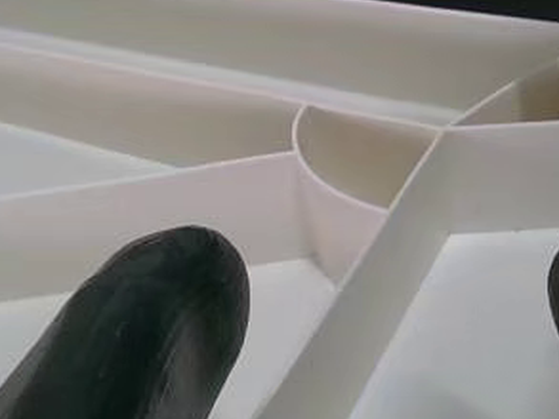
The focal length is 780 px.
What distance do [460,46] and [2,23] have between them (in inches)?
6.22

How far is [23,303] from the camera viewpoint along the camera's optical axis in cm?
19.0

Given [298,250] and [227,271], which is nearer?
[227,271]

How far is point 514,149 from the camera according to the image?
0.169 meters

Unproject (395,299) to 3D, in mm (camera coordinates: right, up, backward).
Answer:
(25, -19, -161)

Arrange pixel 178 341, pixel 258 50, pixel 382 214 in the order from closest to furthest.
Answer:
pixel 178 341, pixel 382 214, pixel 258 50

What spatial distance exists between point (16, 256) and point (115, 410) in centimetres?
13.3

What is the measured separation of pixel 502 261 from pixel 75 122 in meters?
0.138

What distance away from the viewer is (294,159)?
175mm

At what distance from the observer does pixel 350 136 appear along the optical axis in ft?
0.622

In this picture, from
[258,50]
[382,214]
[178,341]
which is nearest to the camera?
[178,341]

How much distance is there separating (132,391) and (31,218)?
0.412ft

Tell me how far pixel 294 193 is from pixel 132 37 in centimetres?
9.2

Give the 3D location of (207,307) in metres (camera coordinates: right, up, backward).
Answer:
(-0.008, -0.011, -0.088)

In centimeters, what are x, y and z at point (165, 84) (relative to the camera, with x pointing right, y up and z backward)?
(-3.2, 3.5, -22.0)

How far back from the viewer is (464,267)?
0.563 ft

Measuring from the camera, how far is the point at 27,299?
7.51 inches

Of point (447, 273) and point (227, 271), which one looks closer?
point (227, 271)

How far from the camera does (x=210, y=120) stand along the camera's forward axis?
21.9 centimetres

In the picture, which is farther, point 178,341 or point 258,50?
point 258,50

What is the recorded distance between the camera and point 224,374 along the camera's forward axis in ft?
0.321

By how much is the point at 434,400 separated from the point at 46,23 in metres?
0.181

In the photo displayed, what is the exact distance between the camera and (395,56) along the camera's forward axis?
203 mm
